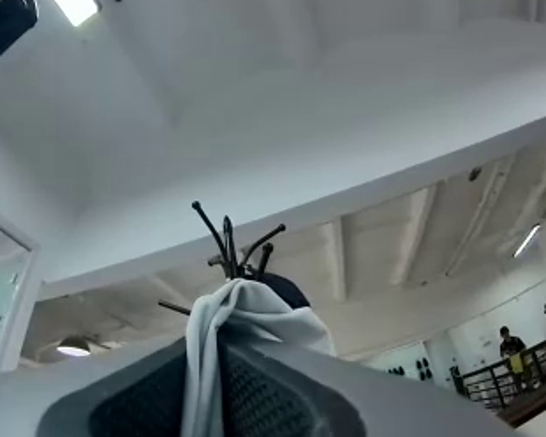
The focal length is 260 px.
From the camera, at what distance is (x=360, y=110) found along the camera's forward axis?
1809 millimetres

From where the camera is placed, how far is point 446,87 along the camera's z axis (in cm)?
173.4

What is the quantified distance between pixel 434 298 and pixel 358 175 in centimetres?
580.9

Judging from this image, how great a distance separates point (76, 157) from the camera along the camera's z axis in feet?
7.453

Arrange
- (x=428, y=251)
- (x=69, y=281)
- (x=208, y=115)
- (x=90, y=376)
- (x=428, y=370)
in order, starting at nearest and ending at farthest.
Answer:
(x=90, y=376) → (x=69, y=281) → (x=208, y=115) → (x=428, y=251) → (x=428, y=370)

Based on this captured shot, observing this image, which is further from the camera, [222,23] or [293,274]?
[293,274]

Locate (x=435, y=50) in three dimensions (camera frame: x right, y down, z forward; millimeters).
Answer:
(1525, -1441, 2043)

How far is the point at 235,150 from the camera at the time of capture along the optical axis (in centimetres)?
189.8

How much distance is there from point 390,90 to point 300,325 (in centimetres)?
217.7

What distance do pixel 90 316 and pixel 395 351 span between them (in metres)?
6.813

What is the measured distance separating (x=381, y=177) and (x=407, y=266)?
4748mm

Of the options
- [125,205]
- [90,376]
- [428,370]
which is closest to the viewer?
[90,376]

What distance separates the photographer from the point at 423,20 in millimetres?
2261

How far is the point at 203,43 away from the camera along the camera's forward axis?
79.64 inches

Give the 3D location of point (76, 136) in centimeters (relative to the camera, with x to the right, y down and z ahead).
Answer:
(-197.5, -83.8, 215.9)

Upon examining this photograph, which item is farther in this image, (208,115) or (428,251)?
(428,251)

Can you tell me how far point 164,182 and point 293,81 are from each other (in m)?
1.440

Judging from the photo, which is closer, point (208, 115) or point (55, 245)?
point (55, 245)

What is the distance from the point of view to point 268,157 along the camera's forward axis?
1.758m

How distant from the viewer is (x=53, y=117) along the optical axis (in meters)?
1.921

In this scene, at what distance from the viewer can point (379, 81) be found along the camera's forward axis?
1952 millimetres

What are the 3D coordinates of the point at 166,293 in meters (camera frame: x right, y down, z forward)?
(-1.818, 1.346, 4.334)

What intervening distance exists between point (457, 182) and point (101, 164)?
4.801 meters
